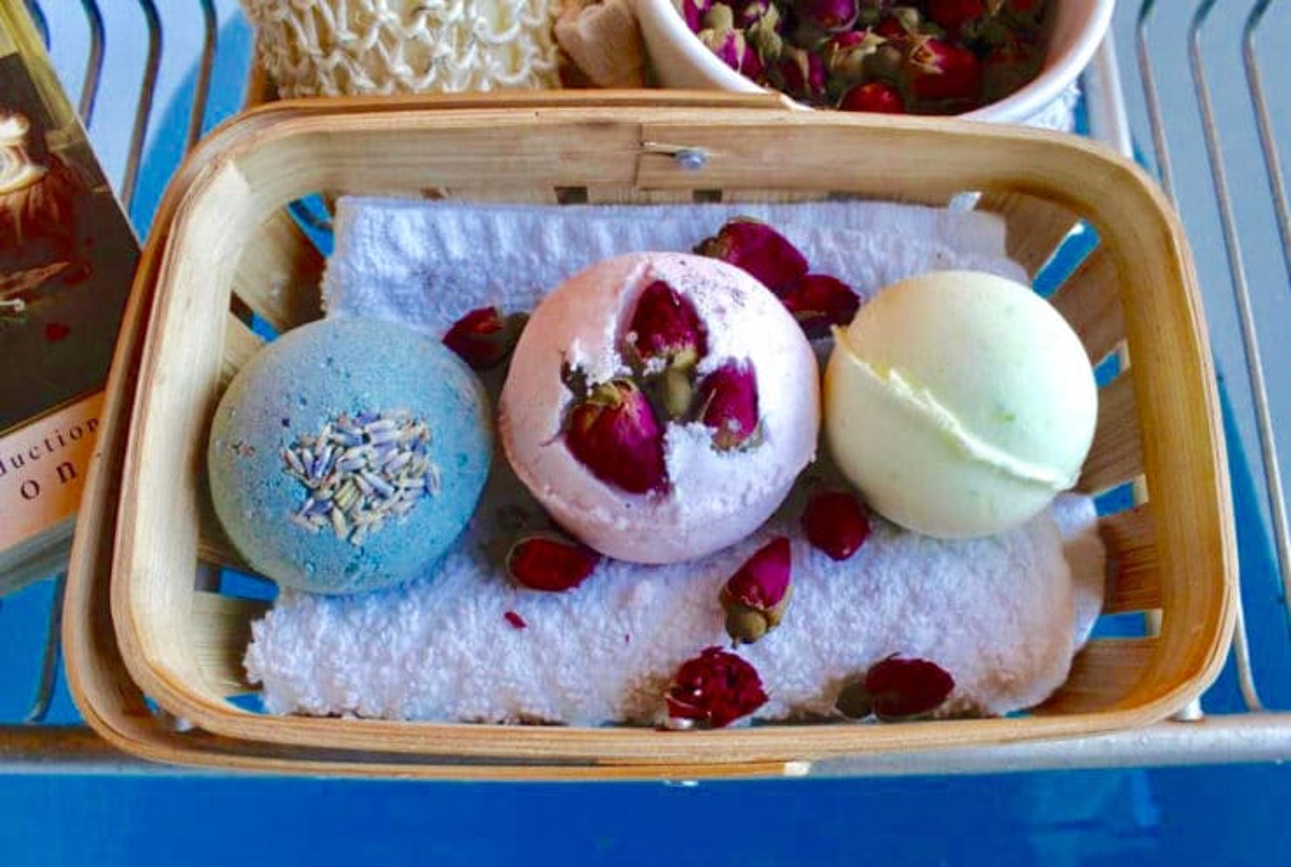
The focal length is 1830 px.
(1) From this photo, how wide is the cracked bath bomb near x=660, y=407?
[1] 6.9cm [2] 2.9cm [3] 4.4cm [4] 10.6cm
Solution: 1
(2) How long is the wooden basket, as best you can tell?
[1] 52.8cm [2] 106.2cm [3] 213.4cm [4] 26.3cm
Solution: 4
